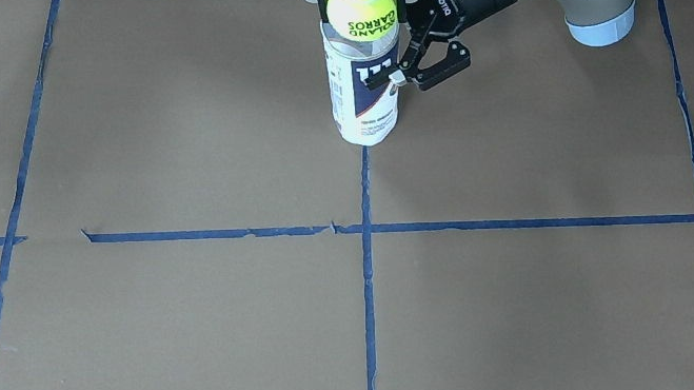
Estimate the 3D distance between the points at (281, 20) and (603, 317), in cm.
53.8
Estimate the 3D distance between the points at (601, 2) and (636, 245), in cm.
28.4
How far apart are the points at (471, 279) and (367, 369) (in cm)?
15.0
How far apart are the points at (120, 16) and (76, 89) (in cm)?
11.1
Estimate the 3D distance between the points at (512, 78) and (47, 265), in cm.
58.5
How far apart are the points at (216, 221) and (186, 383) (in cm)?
17.7
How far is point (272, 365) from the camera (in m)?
0.772
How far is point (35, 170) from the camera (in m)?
0.847
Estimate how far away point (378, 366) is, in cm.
77.6
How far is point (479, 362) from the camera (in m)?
0.781
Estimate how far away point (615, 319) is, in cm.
80.8
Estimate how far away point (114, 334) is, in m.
0.777
